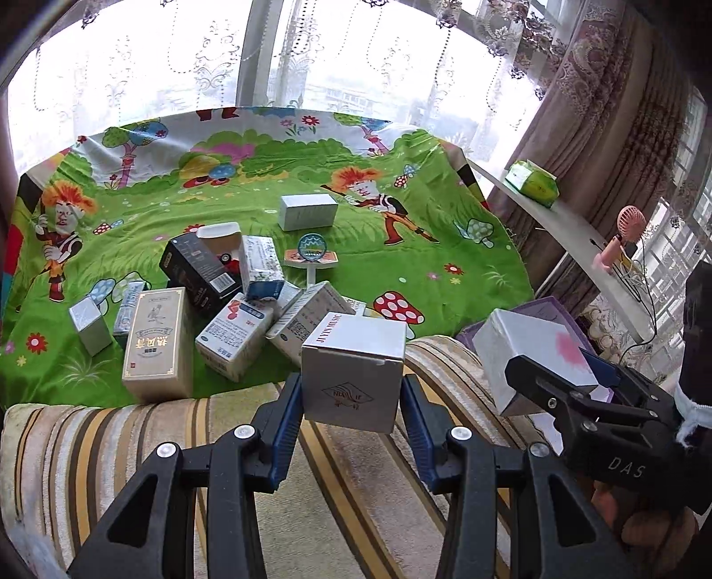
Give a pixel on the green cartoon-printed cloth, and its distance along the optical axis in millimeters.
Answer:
(445, 232), 467 millimeters

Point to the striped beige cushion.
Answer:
(133, 445)

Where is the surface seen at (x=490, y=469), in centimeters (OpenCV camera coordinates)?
(3.7, 4.3, 5.7)

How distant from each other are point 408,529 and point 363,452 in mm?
52

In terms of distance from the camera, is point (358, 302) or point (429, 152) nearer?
point (358, 302)

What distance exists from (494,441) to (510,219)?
1136 millimetres

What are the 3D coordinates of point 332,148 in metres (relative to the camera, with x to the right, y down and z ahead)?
(-0.044, -0.374, 0.569)

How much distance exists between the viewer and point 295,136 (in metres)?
0.548

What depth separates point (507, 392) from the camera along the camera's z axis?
0.447 ft

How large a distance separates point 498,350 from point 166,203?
532 millimetres

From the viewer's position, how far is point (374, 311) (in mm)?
322

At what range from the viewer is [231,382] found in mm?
226

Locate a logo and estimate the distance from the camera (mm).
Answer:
(349,394), 106 mm

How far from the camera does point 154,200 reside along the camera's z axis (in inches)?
15.29

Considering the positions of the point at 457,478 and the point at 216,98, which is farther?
the point at 216,98

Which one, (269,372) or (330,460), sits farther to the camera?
(269,372)

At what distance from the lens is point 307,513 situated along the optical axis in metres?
0.104

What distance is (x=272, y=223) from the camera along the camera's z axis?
1.294 ft

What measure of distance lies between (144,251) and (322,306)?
0.942ft

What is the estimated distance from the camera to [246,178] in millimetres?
484
